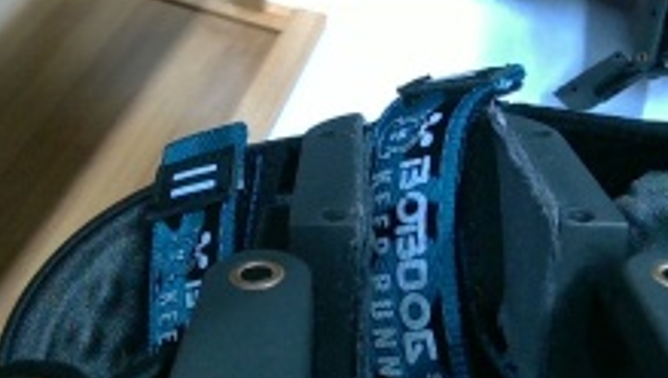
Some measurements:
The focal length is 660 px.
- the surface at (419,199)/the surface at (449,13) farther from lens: the surface at (449,13)
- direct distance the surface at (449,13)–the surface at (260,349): 0.36 m
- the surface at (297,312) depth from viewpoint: 0.07 m
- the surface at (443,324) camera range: 0.09 m
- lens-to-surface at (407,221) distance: 0.09 m
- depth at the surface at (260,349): 0.06 m
